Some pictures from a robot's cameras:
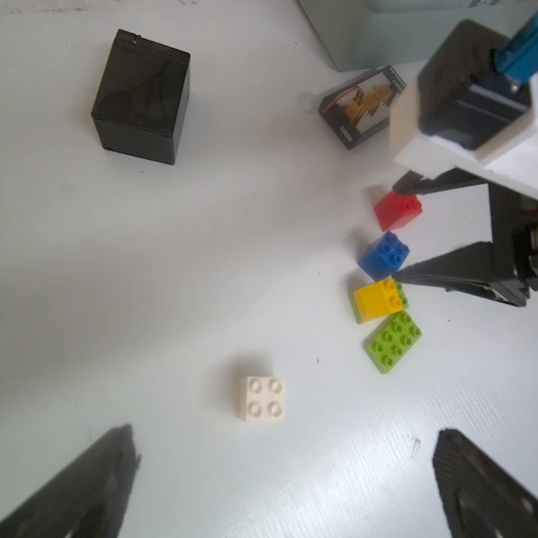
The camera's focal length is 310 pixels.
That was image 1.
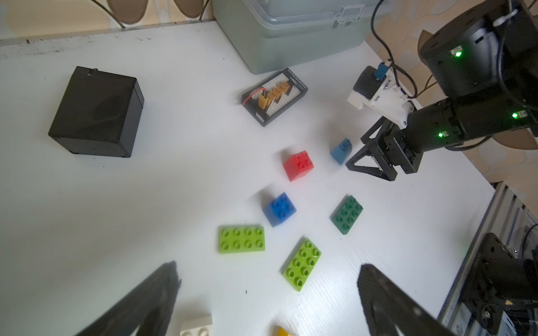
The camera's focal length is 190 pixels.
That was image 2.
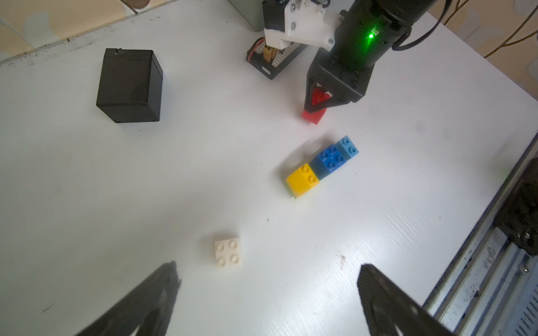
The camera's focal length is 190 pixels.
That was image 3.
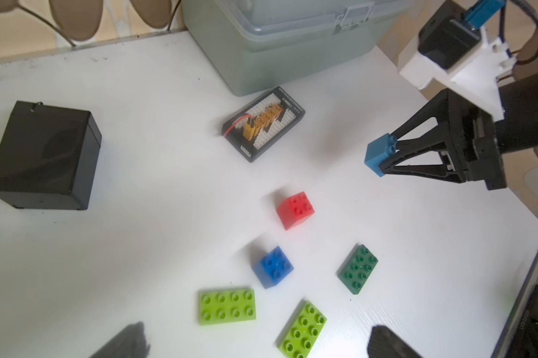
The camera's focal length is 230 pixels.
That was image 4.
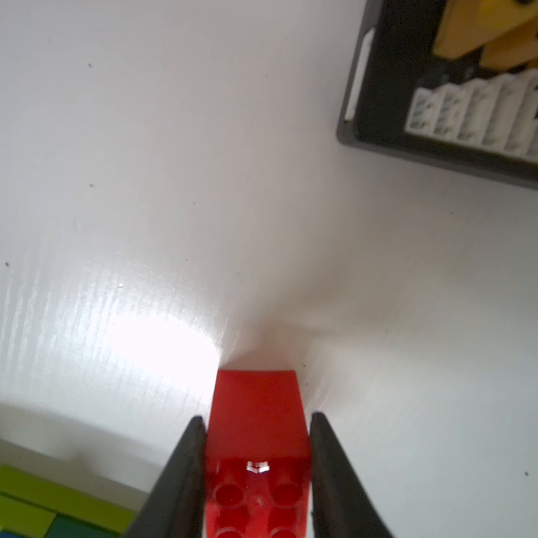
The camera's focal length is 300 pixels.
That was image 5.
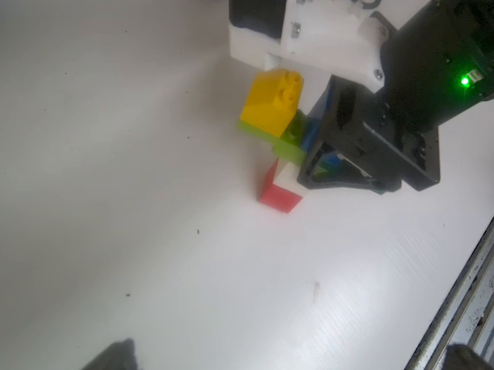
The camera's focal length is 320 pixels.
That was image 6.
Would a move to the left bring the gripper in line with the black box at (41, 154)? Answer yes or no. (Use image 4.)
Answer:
Yes.
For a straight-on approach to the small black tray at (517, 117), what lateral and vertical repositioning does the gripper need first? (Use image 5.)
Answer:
Right: 0.066 m; up: 0.085 m.
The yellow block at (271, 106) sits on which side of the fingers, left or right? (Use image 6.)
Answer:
Left.
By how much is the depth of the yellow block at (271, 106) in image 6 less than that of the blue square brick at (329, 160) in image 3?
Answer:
0.048 m.
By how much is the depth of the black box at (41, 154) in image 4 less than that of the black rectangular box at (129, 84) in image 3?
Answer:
0.046 m.
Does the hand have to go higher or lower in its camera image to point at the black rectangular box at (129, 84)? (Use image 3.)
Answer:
Up.
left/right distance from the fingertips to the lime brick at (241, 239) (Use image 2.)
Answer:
Left: 0.036 m.
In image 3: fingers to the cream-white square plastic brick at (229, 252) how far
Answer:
Around 0.149 m.
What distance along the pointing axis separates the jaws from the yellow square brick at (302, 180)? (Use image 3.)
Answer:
Around 0.168 m.
